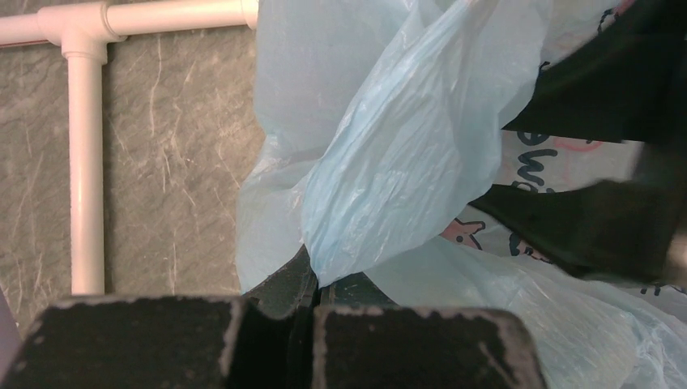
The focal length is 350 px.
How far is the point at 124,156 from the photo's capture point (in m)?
0.34

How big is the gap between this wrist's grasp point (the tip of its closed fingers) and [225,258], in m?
0.20

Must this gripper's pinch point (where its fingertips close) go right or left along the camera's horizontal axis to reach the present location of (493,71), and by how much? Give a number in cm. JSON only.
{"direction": "right", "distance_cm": 5.6}

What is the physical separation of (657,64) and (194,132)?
322mm

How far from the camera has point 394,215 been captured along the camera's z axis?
0.11 meters

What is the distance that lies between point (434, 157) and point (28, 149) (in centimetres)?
42.6

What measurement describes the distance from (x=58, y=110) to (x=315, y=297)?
15.73 inches

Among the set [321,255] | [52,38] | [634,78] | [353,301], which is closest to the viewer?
[353,301]

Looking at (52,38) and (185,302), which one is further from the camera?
(52,38)

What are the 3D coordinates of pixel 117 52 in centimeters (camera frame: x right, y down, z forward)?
(-21.9, -14.0, 33.6)

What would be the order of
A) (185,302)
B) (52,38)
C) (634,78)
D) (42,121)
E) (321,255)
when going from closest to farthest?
(185,302), (321,255), (634,78), (52,38), (42,121)

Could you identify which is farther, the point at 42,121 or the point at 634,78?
the point at 42,121

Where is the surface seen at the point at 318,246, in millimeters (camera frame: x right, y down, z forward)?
(-7, 14, 100)

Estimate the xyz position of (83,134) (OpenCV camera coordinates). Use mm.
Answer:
(-235, -57, 314)

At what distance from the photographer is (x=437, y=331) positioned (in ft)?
0.11

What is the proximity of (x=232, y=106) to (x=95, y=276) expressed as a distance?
20.3cm

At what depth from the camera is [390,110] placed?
107 millimetres

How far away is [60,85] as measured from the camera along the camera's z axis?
1.134 ft

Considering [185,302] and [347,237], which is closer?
[185,302]

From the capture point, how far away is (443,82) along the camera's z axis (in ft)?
0.36

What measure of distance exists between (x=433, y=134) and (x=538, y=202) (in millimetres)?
50

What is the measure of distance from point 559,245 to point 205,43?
1.083ft

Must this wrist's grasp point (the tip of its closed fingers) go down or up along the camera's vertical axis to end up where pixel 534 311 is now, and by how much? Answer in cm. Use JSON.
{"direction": "down", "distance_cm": 6.8}

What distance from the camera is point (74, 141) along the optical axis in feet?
1.02

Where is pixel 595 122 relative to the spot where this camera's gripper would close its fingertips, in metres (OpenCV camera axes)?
(0.117, -0.050, 0.002)

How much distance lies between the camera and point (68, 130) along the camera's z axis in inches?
13.58

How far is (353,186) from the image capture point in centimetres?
10.5
